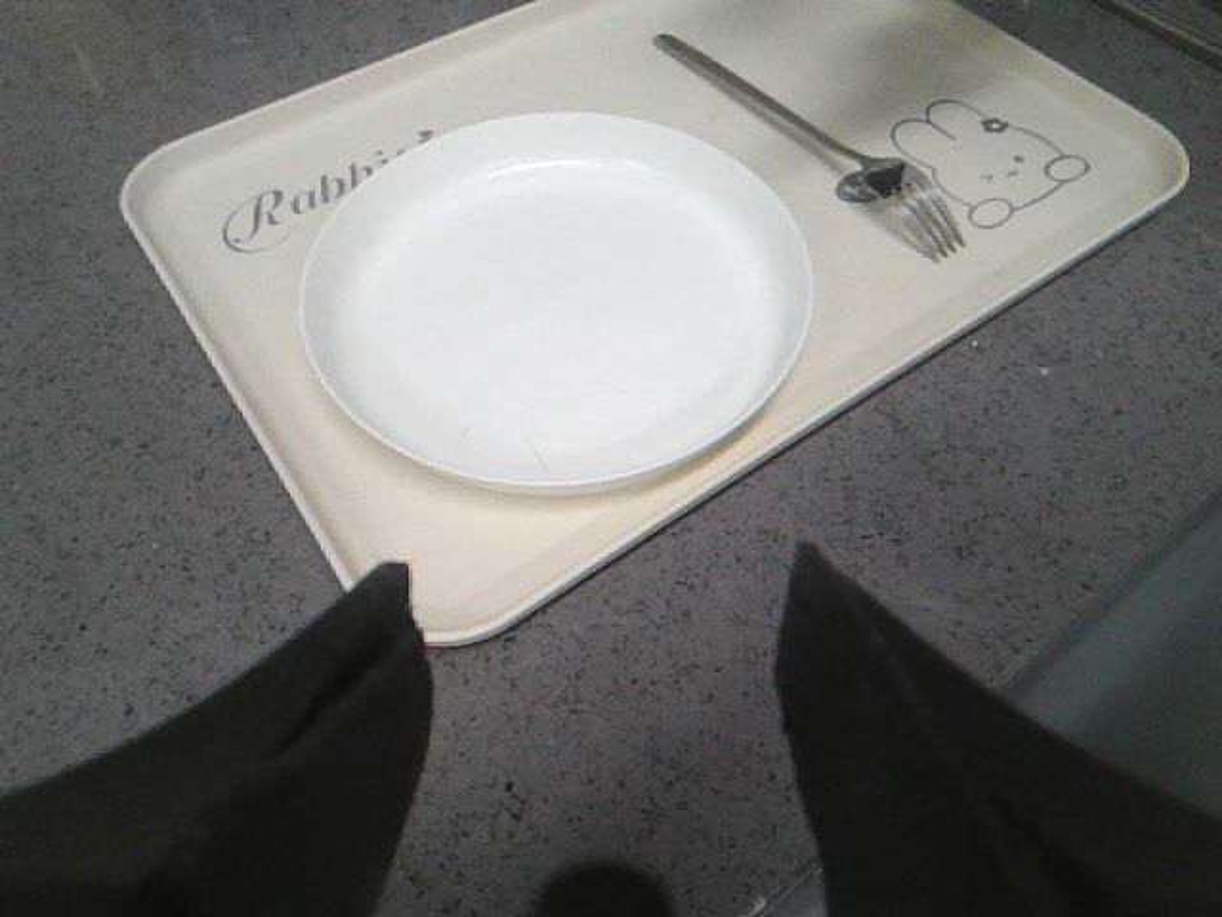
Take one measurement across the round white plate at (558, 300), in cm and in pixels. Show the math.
True size: about 18.1 cm
Edge pixels: (302, 302), (810, 302)
Size in the image = 810 - 302 = 508 px
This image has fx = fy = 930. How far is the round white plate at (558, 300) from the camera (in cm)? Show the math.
Distance from the camera = focal length * true size / size in the image = 930 * 18.1 / 508 = 33.1 cm
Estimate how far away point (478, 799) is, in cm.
25.3
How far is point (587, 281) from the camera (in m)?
0.360
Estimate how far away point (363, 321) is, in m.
0.348
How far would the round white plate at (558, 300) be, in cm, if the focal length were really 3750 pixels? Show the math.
Distance from the camera = focal length * true size / size in the image = 3750 * 18.1 / 508 = 133.6 cm
